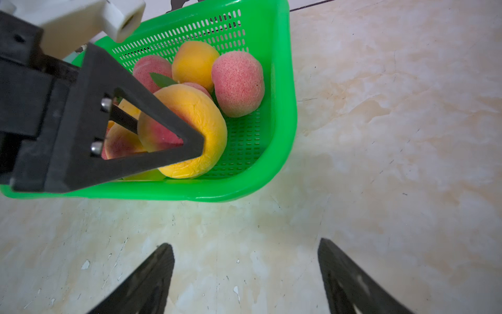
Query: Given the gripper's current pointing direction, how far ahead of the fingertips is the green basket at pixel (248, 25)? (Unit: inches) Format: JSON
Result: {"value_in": 9.6}
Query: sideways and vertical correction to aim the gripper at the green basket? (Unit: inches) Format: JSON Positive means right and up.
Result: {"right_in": 0.1, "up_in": 5.0}
